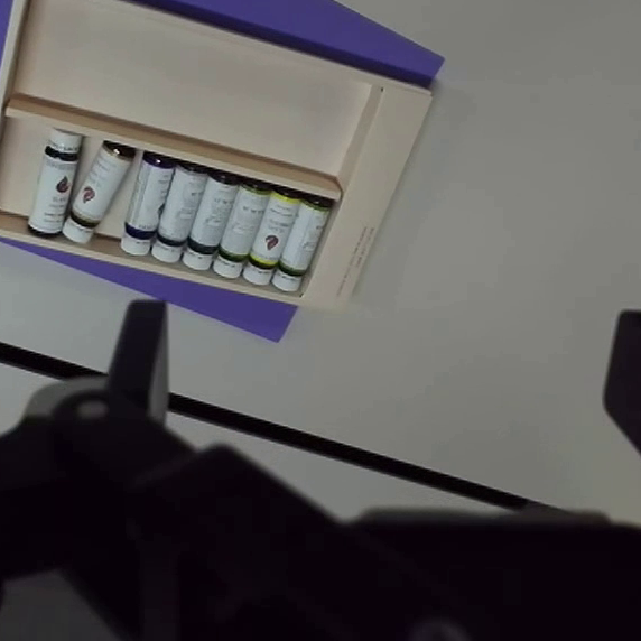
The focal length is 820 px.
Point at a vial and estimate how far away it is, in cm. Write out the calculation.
Position in the image: (62, 146)
Edges: (42, 236), (67, 132)
Size in the image = √((67 - 42)² + (236 - 132)²) = 107 px
Physical size ≈ 7.7 cm
Depth = focal length × physical size / size in the image = 820 × 7.7 / 107 = 59.0 cm
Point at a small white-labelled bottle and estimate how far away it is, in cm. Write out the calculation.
Position in the image: (302, 244)
Edges: (284, 290), (319, 197)
Size in the image = √((319 - 284)² + (290 - 197)²) = 99 px
Physical size ≈ 7.8 cm
Depth = focal length × physical size / size in the image = 820 × 7.8 / 99 = 64.6 cm
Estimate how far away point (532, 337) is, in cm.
71.7
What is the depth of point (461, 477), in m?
0.78
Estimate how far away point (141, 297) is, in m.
0.65
